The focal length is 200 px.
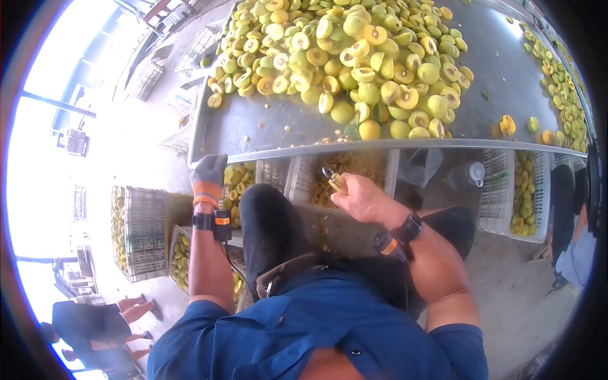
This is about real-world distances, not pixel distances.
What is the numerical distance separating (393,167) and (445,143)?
246mm

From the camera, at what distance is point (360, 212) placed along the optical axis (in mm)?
338

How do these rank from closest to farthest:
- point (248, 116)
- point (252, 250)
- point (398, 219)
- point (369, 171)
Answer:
1. point (398, 219)
2. point (252, 250)
3. point (248, 116)
4. point (369, 171)

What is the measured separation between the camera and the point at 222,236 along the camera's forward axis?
382 mm

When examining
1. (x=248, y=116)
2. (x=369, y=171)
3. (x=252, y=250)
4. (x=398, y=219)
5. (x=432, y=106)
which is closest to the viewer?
(x=398, y=219)

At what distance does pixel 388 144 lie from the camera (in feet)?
1.38

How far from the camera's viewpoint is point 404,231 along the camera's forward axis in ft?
0.97

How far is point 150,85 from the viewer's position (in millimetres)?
1701

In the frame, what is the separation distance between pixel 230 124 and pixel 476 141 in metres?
0.78

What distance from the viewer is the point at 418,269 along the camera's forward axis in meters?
0.29

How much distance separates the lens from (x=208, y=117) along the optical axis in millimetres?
660

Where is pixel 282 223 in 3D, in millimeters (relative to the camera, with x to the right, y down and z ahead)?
(-58, 92, 505)

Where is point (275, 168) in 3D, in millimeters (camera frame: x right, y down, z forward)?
(-132, -90, 872)

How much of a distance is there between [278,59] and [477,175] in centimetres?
82.6

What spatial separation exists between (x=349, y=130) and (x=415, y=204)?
17.39 inches

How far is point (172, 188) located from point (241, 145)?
1.01m

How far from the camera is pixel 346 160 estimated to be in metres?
0.90

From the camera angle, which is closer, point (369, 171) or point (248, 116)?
point (248, 116)

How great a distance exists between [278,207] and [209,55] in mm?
876

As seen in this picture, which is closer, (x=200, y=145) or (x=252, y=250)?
(x=252, y=250)

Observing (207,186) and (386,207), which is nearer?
(386,207)

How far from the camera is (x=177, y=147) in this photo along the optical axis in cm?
113.7

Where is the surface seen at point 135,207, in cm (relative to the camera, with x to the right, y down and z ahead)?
(-82.3, 9.1, 67.5)
